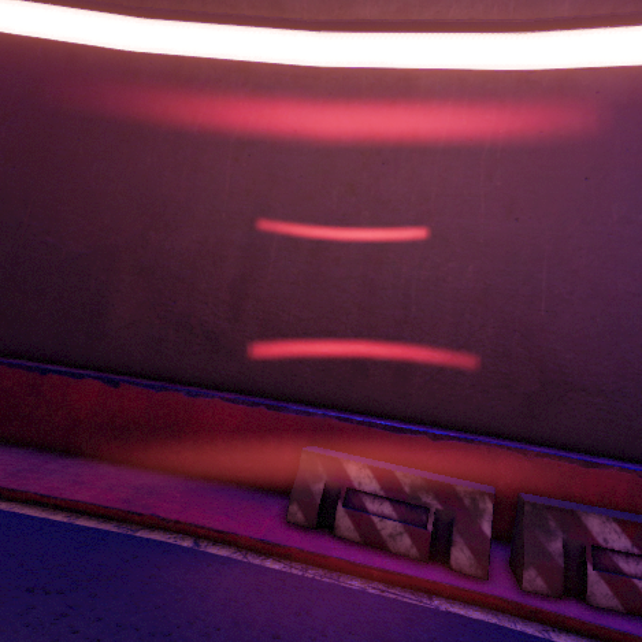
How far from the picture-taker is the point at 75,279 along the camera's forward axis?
27.9ft

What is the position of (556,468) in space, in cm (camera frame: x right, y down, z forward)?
(325, 201, 600)

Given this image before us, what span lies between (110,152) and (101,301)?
295 cm

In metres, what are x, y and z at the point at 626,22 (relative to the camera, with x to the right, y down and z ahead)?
(5.23, -5.11, 6.72)

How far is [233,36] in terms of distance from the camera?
8.74 metres

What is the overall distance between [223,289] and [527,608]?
6262mm

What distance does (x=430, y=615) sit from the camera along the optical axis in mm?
4438

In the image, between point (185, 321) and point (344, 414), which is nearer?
point (344, 414)

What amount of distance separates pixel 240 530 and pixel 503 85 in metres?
8.03

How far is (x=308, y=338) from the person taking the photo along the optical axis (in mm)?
7699

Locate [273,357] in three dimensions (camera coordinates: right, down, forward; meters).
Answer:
(-0.81, 0.61, 7.82)

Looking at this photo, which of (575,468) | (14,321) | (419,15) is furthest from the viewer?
(14,321)

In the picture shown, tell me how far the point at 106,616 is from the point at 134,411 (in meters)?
3.93

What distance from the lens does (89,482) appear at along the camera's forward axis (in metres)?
6.44

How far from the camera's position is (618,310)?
6.40 metres

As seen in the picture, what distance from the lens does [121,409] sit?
7.53 meters

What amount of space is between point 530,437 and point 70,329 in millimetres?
8134

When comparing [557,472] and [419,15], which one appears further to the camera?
[419,15]

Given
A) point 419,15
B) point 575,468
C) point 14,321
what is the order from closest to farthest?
point 575,468 → point 419,15 → point 14,321

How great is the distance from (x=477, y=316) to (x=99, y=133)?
800cm

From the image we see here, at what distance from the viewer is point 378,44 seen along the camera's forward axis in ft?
26.8

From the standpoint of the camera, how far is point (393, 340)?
7.34 m
